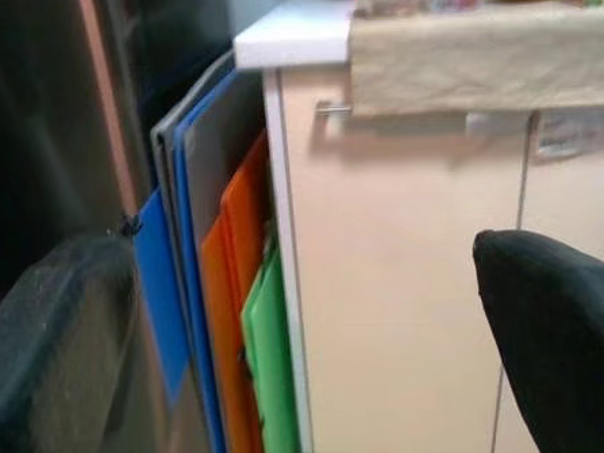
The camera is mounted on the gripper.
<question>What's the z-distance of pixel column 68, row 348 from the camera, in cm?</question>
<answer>The camera is 6.8 cm from pixel column 68, row 348.</answer>
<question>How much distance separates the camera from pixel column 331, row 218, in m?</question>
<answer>Around 0.760 m.</answer>
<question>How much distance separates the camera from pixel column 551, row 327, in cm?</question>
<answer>8.1 cm or so.</answer>
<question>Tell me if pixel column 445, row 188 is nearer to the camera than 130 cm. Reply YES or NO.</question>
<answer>YES</answer>
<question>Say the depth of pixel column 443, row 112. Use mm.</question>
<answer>Looks like 650 mm.</answer>
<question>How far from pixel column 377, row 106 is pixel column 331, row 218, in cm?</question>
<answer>Around 18.2 cm.</answer>
